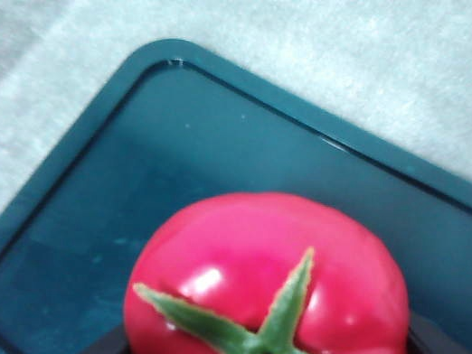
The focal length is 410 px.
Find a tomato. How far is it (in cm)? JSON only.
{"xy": [223, 256], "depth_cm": 7.9}
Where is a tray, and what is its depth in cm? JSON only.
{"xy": [184, 128], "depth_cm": 18.5}
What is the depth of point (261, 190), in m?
0.174
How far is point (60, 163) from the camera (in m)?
0.182
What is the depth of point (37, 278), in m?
0.170
